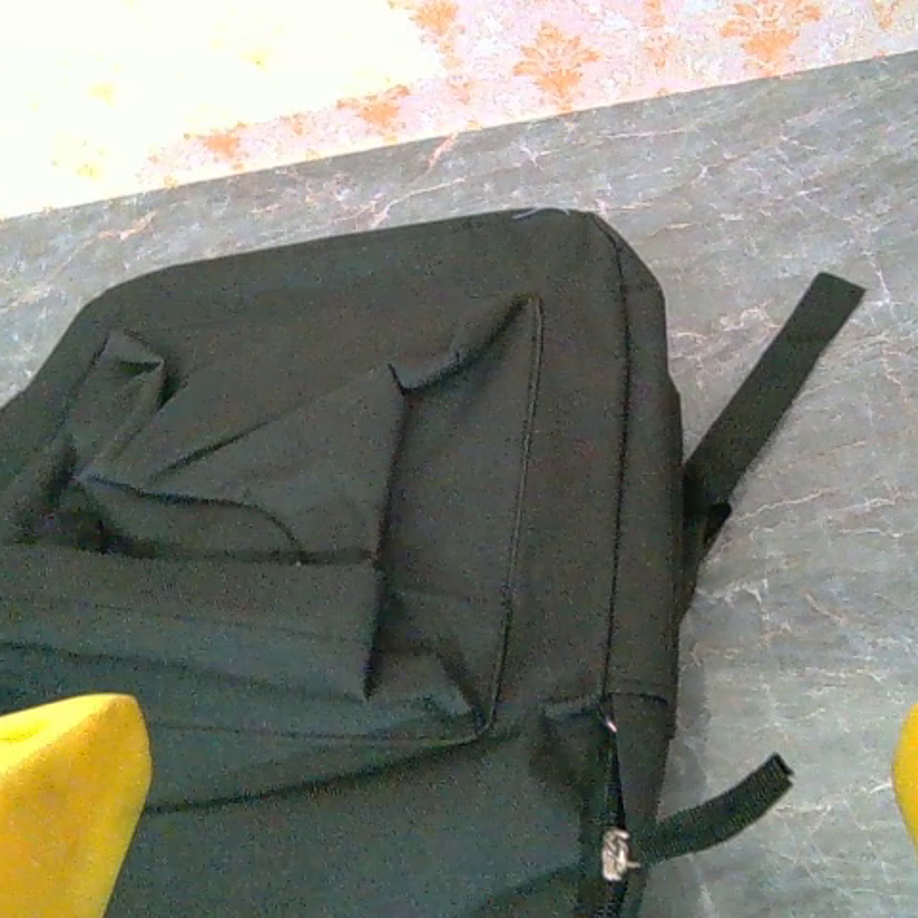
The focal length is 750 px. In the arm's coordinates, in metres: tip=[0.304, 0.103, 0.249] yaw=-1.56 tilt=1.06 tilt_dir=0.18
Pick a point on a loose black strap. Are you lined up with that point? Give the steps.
Loose black strap: pixel (771, 393)
Where the gripper would land if it went straight down: (660, 839)
Gap right in the image ≈ 0.064 m
Gap up in the image ≈ 0.209 m
Image right, in the arm's axes = (cos(yaw), sin(yaw)) = (cos(-1.56), sin(-1.56)) = (0.011, -1.000)
Image up, in the arm's axes = (-sin(yaw), cos(yaw)) = (1.000, 0.011)
Move = gap right × image right + gap up × image up = 0.064 × (0.011, -1.000) + 0.209 × (1.000, 0.011) = (0.210, -0.062) m
Goal = tip + move = (0.304, 0.103) + (0.210, -0.062) = (0.514, 0.041) m
Length of the move = √(0.210² + (-0.062)²) = 0.219 m
Lined up (within 0.02 m)? 0.219 ≥ 0.02, so no
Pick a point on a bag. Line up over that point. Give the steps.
Bag: pixel (322, 555)
Where the gripper would land if it went straight down: (660, 839)
Gap right in the image ≈ -0.109 m
Gap up in the image ≈ 0.093 m
Image right, in the arm's axes = (cos(yaw), sin(yaw)) = (cos(-1.56), sin(-1.56)) = (0.011, -1.000)
Image up, in the arm's axes = (-sin(yaw), cos(yaw)) = (1.000, 0.011)
Move = gap right × image right + gap up × image up = -0.109 × (0.011, -1.000) + 0.093 × (1.000, 0.011) = (0.092, 0.110) m
Goal = tip + move = (0.304, 0.103) + (0.092, 0.110) = (0.396, 0.213) m
Length of the move = √(0.092² + 0.110²) = 0.143 m
Lined up before moving (within 0.02 m)? 0.143 ≥ 0.02, so no
